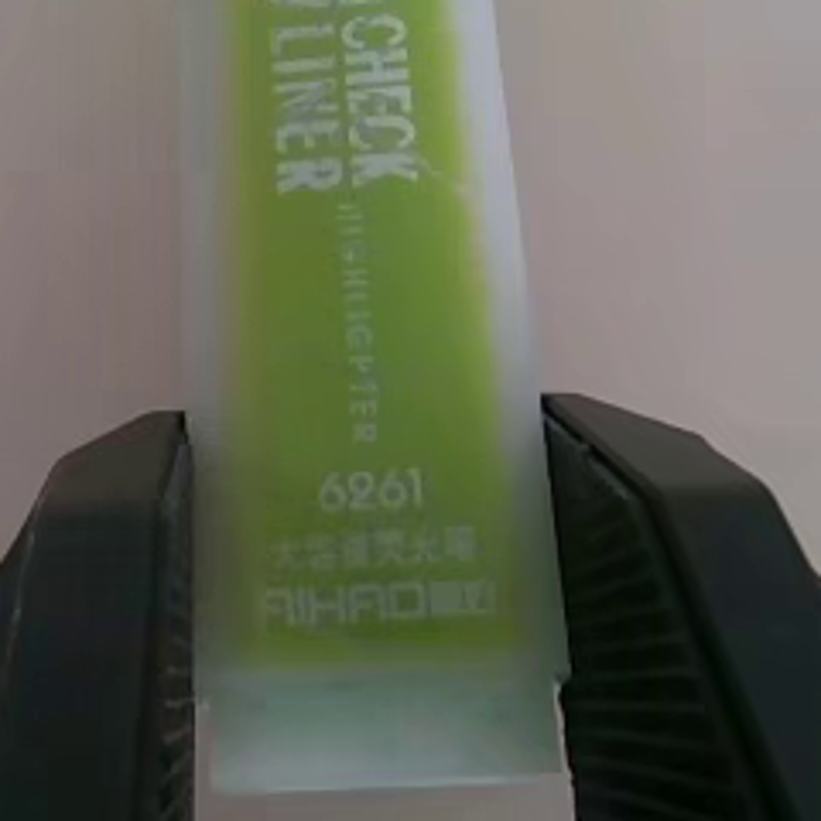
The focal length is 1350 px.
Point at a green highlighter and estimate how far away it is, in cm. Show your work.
Location: (354, 200)
Opposite edges: (197, 155), (508, 145)
Apparent span = sqrt((508 - 197)^2 + (155 - 145)^2) = 311 px
Actual span ≈ 2.2 cm
Distance from the camera = focal length * actual span / apparent span = 1350 * 2.2 / 311 = 9.5 cm
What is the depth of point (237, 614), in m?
0.09
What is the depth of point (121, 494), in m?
0.08
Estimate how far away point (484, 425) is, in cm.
8.6
